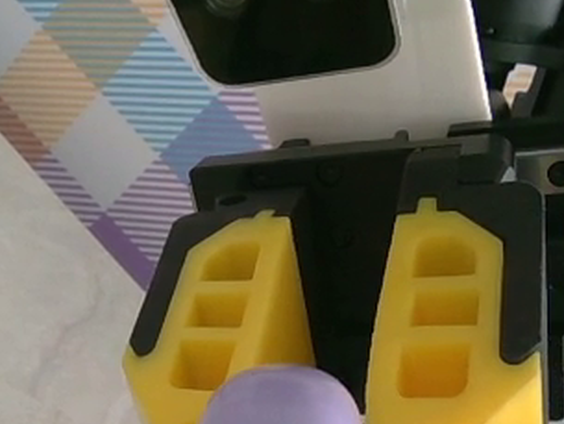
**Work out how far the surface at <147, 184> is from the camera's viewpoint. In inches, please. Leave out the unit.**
30

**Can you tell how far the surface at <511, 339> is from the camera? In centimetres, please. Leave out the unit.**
11

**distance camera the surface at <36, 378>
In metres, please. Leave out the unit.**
0.51

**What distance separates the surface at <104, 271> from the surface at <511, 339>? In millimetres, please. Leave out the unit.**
598

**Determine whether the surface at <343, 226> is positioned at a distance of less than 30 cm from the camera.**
Yes.

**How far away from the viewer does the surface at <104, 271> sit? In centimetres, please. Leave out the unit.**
67

